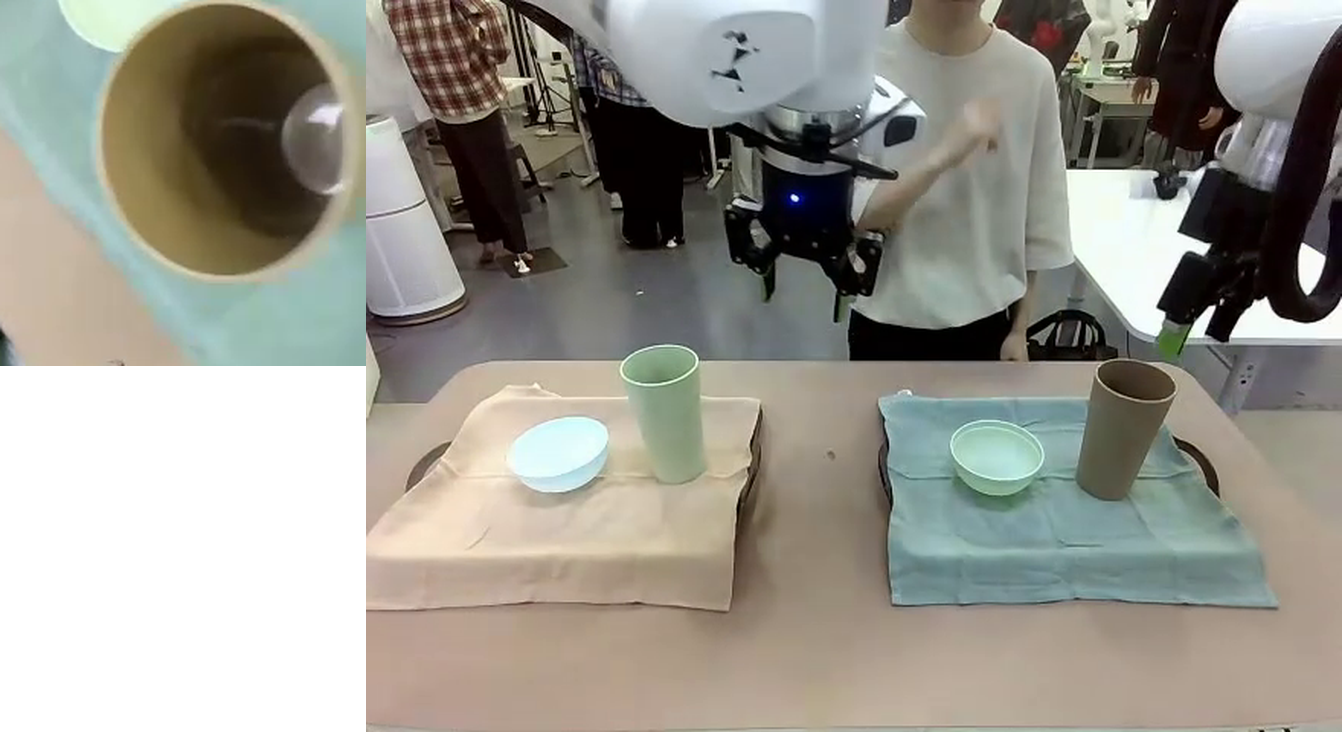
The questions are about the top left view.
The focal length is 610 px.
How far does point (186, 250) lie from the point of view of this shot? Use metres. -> Approx. 0.199 m.
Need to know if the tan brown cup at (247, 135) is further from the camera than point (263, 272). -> Yes.
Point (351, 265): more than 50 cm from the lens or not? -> No.
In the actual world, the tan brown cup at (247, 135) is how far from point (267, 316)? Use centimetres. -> Approx. 11.3 cm.
